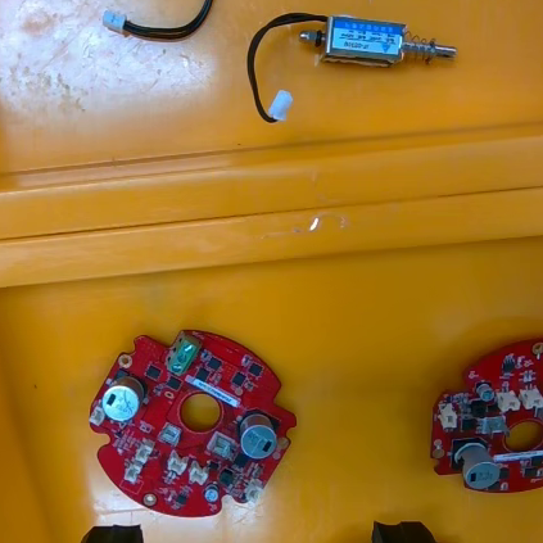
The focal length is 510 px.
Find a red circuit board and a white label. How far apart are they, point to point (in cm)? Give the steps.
Red circuit board: at (158, 458), depth: about 23.8 cm
White label: at (193, 381), depth: about 23.5 cm
Difference in the image plane: about 4.1 cm
Depth difference = 23.8 - 23.5 = 0.3 cm
Straight-line distance = sqrt(difference in the image plane^2 + depth difference^2) = sqrt(4.1^2 + 0.3^2) = 4.1 cm
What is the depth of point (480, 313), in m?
0.233
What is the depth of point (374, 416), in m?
0.247
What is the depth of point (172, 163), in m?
0.197
